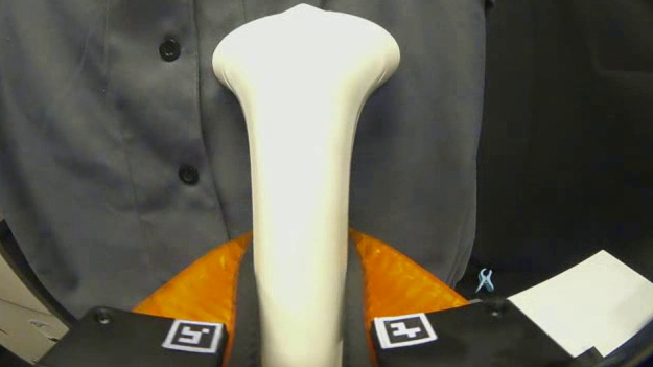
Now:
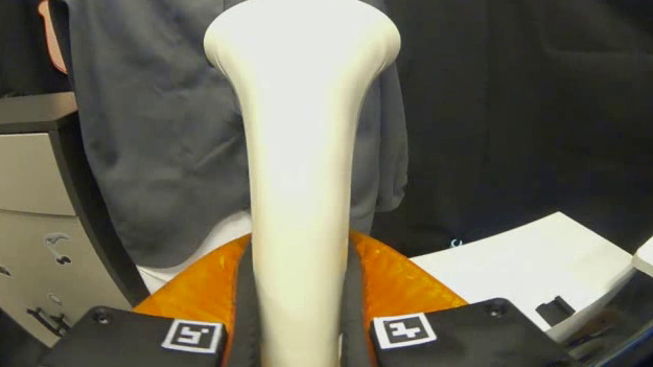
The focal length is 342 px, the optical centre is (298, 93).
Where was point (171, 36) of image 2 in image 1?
[117, 131]
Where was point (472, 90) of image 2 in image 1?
[515, 117]
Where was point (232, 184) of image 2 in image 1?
hidden
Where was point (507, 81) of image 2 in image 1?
[553, 105]
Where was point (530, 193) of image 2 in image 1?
[569, 227]
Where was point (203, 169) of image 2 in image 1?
hidden
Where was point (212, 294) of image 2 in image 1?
on the gripper
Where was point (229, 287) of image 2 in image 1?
on the gripper
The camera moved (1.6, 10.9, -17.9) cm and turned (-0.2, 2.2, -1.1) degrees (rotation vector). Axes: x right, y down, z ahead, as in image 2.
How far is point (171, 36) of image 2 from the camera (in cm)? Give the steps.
Match in image 1: (117, 131)
Lens distortion: too large to triangulate
Depth ≈ 39.5 cm
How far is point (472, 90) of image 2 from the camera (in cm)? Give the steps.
Match in image 1: (515, 117)
Lens distortion: too large to triangulate
Depth ≈ 113.2 cm
